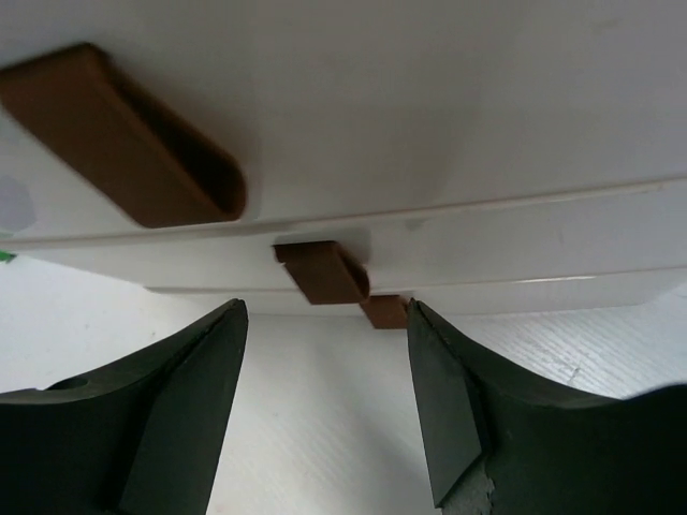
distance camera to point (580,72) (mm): 56
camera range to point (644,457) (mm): 39
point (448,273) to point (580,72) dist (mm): 99
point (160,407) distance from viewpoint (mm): 81
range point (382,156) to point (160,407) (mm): 64
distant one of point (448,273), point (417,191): point (448,273)
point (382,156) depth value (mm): 78
